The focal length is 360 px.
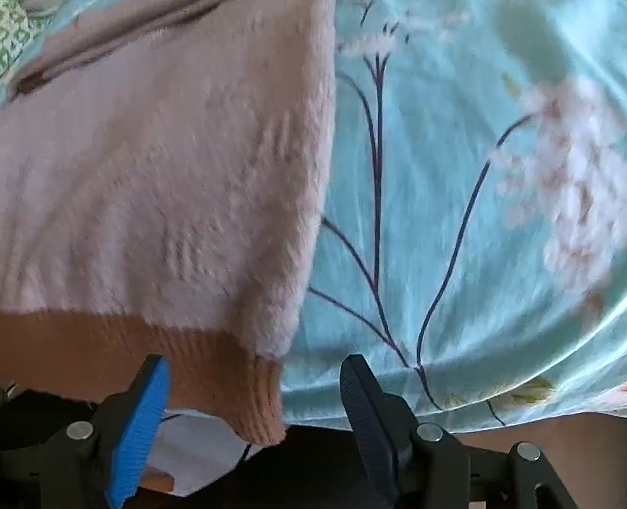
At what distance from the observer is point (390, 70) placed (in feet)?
0.419

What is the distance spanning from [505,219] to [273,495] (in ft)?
0.865

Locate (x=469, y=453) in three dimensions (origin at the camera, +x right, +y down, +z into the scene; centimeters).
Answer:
(4.0, 4.7, 7.3)

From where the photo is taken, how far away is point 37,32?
1.784 feet

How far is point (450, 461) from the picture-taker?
65 millimetres

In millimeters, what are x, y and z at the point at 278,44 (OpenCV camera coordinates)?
(-14, -107, 161)

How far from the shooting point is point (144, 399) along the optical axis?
83 mm

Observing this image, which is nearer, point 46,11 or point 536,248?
point 536,248

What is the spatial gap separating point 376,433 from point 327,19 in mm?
179

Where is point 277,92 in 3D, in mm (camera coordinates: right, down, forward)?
(-13, -67, 138)

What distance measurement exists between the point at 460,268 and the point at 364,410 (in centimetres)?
5.4

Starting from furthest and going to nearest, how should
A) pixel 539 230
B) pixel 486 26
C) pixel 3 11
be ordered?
pixel 3 11 → pixel 486 26 → pixel 539 230

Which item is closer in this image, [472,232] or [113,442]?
[113,442]

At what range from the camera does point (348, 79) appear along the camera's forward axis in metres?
0.131

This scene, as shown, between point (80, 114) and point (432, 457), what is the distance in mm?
286

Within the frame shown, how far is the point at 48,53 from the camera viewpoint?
316 mm

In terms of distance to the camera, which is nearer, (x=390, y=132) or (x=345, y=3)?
(x=390, y=132)

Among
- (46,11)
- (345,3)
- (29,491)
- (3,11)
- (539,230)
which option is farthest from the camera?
(46,11)

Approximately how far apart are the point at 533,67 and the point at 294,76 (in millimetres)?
101

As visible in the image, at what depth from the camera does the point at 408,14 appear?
0.484 feet

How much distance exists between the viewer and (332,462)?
0.261m

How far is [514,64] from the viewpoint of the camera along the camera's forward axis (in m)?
0.113
